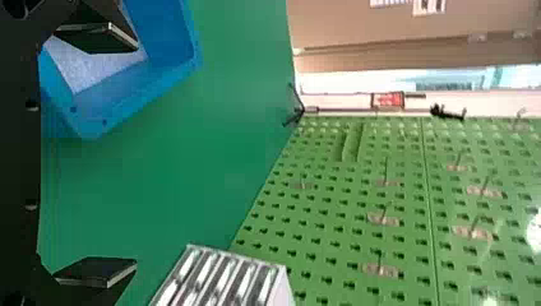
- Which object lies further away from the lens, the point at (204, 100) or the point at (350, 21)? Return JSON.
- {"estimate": "point at (350, 21)"}
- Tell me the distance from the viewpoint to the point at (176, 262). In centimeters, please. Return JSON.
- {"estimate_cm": 55.9}
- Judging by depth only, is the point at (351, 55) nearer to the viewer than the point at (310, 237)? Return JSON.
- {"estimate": false}
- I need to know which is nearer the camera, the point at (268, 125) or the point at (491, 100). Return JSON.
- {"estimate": "point at (268, 125)"}
